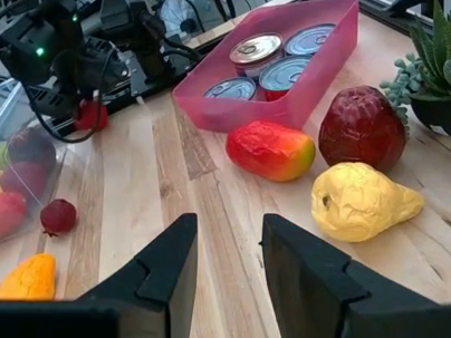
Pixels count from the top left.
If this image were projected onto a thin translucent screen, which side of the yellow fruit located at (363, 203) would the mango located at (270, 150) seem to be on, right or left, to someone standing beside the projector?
left
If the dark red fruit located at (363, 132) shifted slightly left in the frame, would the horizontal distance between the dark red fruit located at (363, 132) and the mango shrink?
yes
